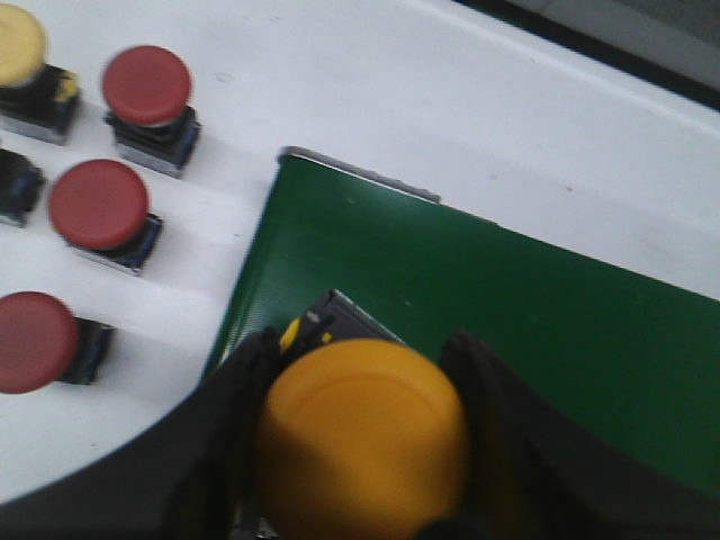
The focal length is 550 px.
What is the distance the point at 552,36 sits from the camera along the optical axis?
399 millimetres

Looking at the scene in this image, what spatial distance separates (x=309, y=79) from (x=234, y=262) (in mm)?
125

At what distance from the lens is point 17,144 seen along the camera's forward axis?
29.3 centimetres

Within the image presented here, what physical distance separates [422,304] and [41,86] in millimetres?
204

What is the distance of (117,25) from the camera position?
322 mm

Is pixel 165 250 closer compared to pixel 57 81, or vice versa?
pixel 57 81

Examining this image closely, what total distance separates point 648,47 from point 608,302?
8.34 inches

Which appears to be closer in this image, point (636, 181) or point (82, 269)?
point (82, 269)

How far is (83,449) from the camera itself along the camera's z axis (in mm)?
269

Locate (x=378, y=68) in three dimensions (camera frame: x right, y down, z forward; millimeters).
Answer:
(11, -114, 357)

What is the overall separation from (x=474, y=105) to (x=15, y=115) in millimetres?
263

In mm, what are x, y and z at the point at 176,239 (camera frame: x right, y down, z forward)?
(-101, -3, 302)

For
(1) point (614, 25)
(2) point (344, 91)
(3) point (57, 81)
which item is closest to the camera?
(3) point (57, 81)

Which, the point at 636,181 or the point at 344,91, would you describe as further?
the point at 636,181

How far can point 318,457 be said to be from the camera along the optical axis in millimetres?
96

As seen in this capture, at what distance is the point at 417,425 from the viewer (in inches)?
3.83

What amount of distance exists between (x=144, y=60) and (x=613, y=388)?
10.42 inches

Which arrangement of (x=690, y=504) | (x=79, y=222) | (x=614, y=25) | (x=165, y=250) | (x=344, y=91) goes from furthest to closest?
(x=614, y=25) > (x=344, y=91) > (x=165, y=250) > (x=79, y=222) > (x=690, y=504)

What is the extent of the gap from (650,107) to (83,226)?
1.243 ft

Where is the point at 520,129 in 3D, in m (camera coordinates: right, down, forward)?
(0.107, -0.077, 0.371)

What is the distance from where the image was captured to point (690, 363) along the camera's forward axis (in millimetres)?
281

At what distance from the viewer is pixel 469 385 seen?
10.8 centimetres

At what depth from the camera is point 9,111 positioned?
267mm
